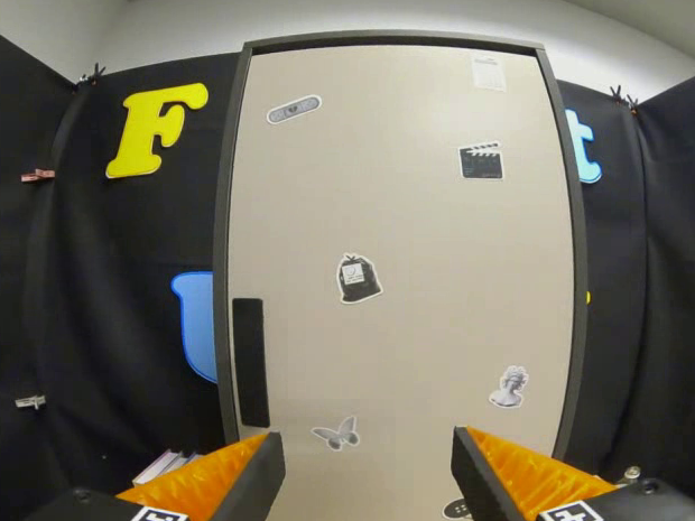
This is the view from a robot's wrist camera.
Between the spot at pixel x=294, y=353 and the spot at pixel x=614, y=184, the lens is nearest to the spot at pixel x=294, y=353.
Looking through the camera, the spot at pixel x=436, y=102 is about 350 millimetres away.
Between the spot at pixel x=322, y=247 and the spot at pixel x=603, y=393, the one that lies farther from the camera is the spot at pixel x=603, y=393.
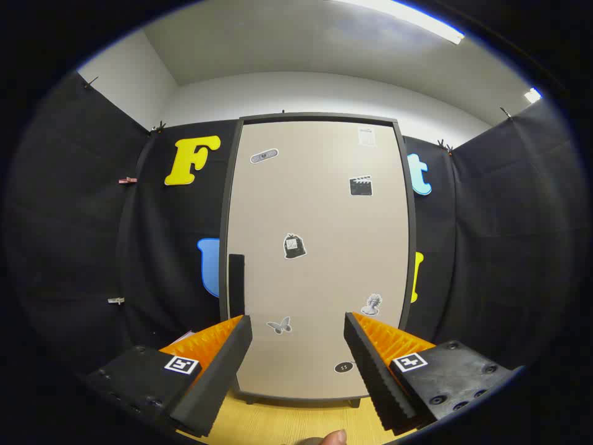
Between the spot at pixel x=250, y=308 and the spot at pixel x=431, y=135, the lens is nearest to the spot at pixel x=250, y=308.
Looking through the camera, the shoe cabinet door at x=318, y=259 is about 354 millimetres away.
Between the spot at pixel x=437, y=245 and the spot at pixel x=248, y=162, the one that lies farther from the camera is the spot at pixel x=437, y=245.
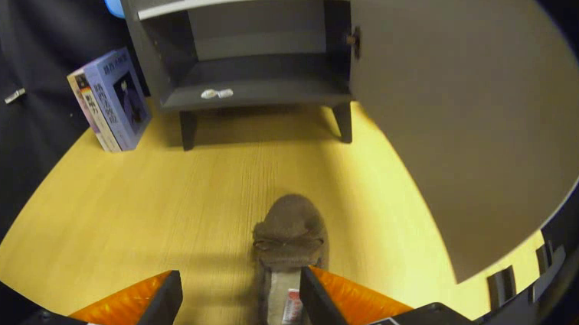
Between the spot at pixel x=243, y=255 and the wooden floor at x=141, y=206, the lens is nearest to the spot at pixel x=243, y=255.
Looking through the camera, the spot at pixel x=240, y=16 is about 545 millimetres away.
Between the spot at pixel x=394, y=177 and the spot at pixel x=435, y=137, the one that lies farther from the camera is the spot at pixel x=394, y=177.
